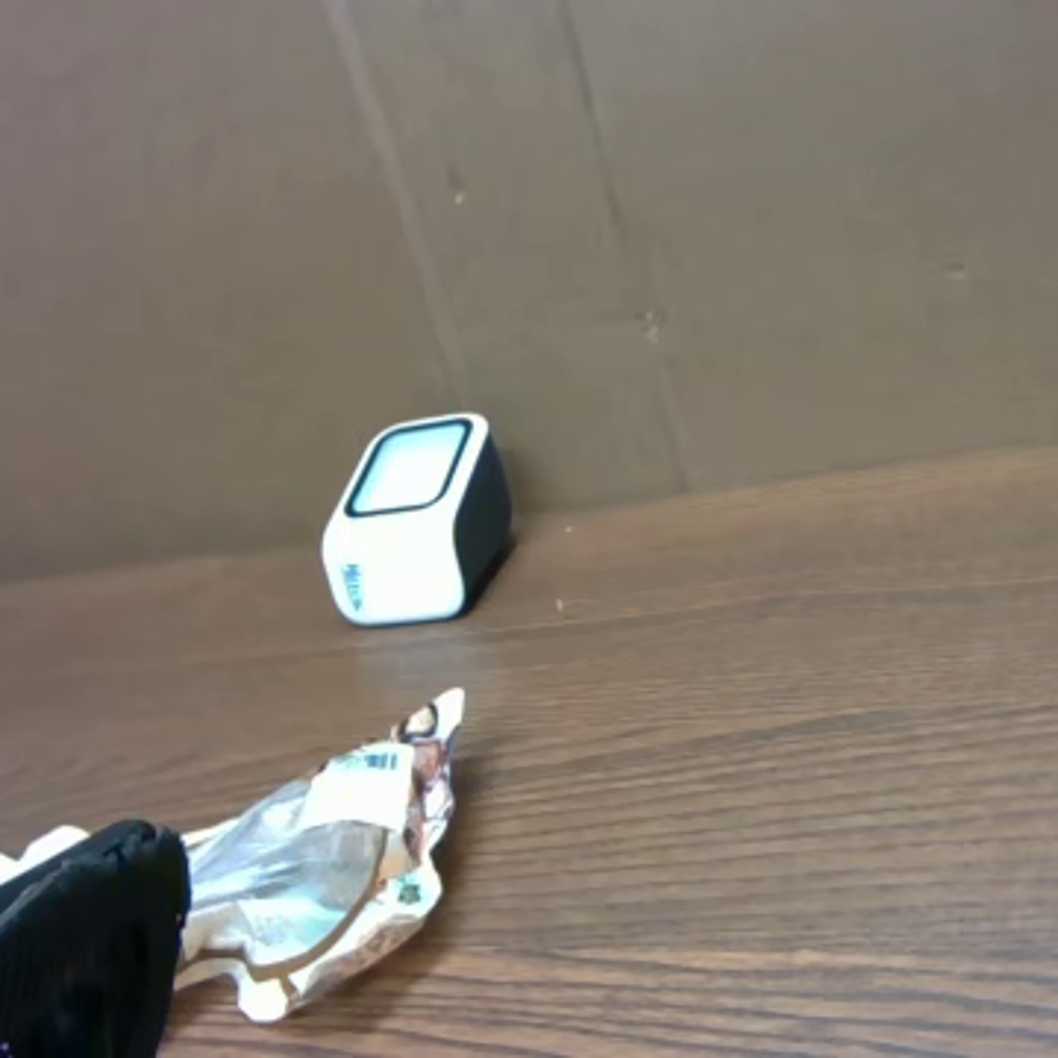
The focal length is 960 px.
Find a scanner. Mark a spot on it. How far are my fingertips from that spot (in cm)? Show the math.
Where the fingertips would meet: pixel (671, 875), depth ≈ 9.5 cm
Scanner: pixel (418, 521), depth ≈ 55.9 cm
Ahead = object depth − fingertip depth = 55.9 − 9.5 = 46.4 cm
Right of the fingertips ≈ -14.9 cm
Down from the fingertips ≈ -3.7 cm
Total distance = √(ahead² + right² + down²) = √(46.4² + (-14.9)² + (-3.7)²) = 48.9 cm
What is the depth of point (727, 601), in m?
0.519
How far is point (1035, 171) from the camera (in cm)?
52.9
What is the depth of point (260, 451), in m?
0.736
